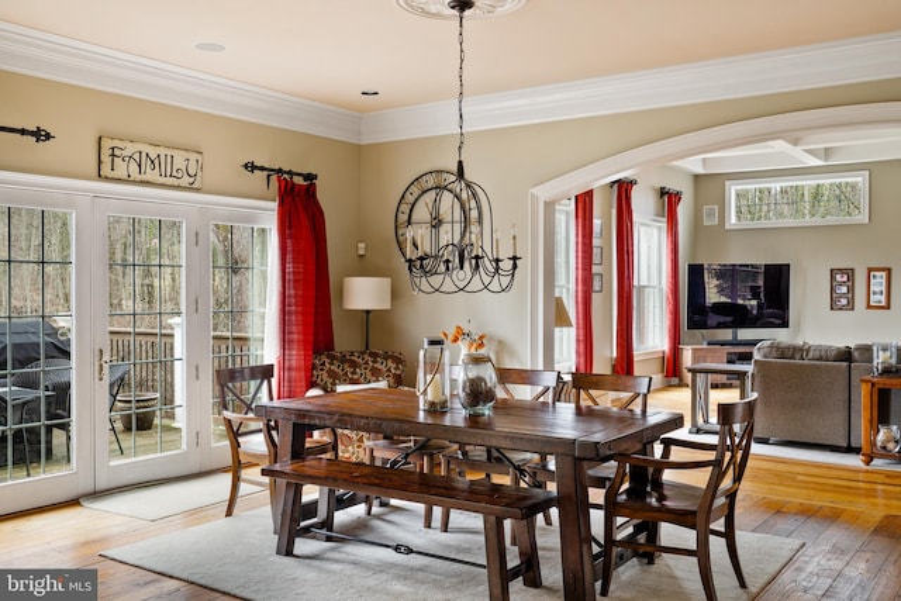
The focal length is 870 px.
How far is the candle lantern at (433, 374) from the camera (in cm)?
426.2
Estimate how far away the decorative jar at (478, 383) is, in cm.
407.8
